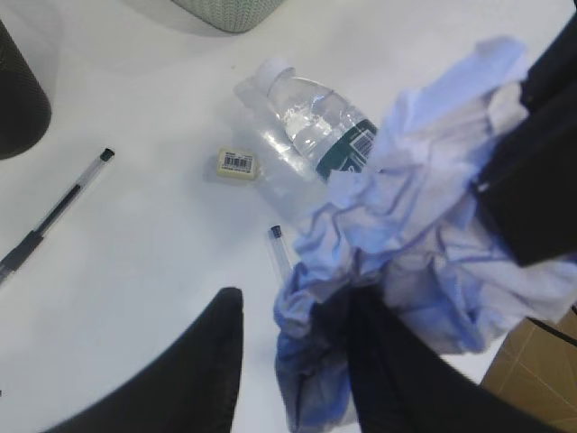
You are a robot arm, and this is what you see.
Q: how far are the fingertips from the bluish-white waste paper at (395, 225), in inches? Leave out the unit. 1.7
